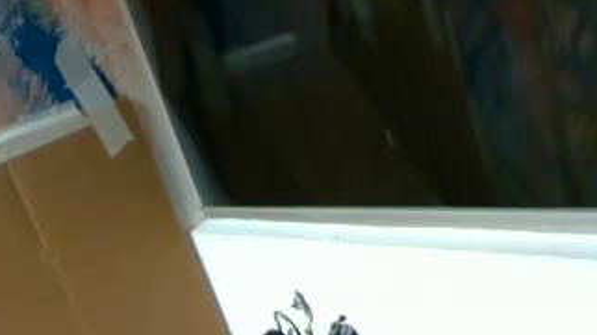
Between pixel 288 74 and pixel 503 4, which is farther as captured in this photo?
pixel 503 4

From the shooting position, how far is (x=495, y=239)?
59.4 cm

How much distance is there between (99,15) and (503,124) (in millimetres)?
1116

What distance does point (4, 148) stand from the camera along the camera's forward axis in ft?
2.81

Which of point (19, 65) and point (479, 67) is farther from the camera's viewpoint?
point (479, 67)

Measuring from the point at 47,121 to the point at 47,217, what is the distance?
0.472 feet

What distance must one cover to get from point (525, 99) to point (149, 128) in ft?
3.76

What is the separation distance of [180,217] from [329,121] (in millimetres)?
354

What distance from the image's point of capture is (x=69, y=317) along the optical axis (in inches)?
35.82

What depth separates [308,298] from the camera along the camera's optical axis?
2.832 ft

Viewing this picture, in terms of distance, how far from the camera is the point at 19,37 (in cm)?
89.3

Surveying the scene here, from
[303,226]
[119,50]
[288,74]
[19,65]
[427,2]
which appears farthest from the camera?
[427,2]

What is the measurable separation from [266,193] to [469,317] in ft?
1.73

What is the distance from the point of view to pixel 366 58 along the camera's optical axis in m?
1.34

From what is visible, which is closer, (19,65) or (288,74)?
(19,65)

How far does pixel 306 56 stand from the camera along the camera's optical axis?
1.22m

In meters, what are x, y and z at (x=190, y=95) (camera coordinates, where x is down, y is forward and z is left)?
(-0.129, 1.070, 0.192)

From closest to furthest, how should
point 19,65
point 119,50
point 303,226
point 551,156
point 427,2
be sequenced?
point 303,226
point 19,65
point 119,50
point 427,2
point 551,156

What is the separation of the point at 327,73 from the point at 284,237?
18.87 inches

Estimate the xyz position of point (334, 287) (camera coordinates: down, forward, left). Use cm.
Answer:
(16.1, 80.8, -4.9)

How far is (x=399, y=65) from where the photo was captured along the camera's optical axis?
1404 millimetres

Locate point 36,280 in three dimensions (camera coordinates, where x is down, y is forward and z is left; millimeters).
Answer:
(165, 878, 384)

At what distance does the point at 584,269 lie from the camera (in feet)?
1.73
